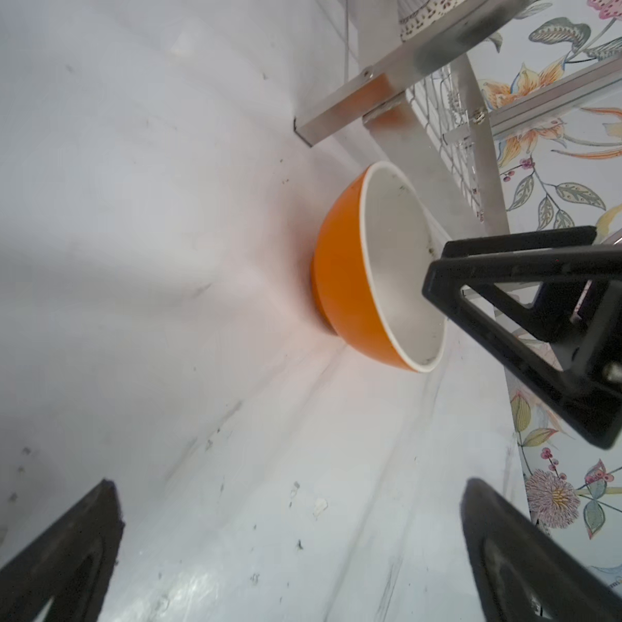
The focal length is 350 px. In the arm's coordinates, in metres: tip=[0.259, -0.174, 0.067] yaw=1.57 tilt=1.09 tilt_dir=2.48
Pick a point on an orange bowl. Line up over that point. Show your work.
Orange bowl: pixel (351, 279)
Where the gripper would land: (168, 482)
Offset right in the picture ≈ 0.060 m
Offset up in the picture ≈ 0.081 m
Picture right, in the arm's axes = (cos(yaw), sin(yaw)) = (cos(1.57), sin(1.57)) = (0.001, 1.000)
Picture up, in the arm's axes = (-sin(yaw), cos(yaw)) = (-1.000, 0.001)
Move = offset right × picture right + offset up × picture up = 0.060 × (0.001, 1.000) + 0.081 × (-1.000, 0.001) = (-0.081, 0.060) m
New position = tip + move = (0.259, -0.174) + (-0.081, 0.060) = (0.178, -0.114) m
Length of the move = √((-0.081)² + 0.060²) = 0.101 m
Lined up before moving (within 0.02 m)? 0.101 ≥ 0.02, so no
